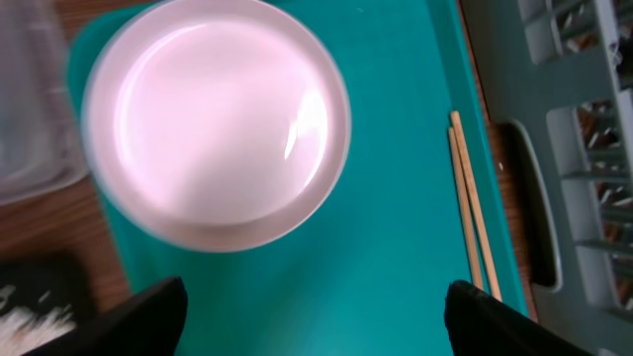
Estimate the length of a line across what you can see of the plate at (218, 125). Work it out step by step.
Physical size ≈ 19.3 cm
Edge pixels: (83, 126), (350, 126)
Apparent size = 350 - 83 = 267 px
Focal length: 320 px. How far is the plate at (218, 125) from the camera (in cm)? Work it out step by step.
Depth = focal length · physical size / apparent size = 320 · 19.3 / 267 = 23.1 cm
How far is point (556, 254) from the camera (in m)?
0.26
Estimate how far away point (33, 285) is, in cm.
24.1
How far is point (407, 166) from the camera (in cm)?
28.0
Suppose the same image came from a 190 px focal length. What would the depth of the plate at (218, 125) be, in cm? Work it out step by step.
Depth = focal length · physical size / apparent size = 190 · 19.3 / 267 = 13.7 cm
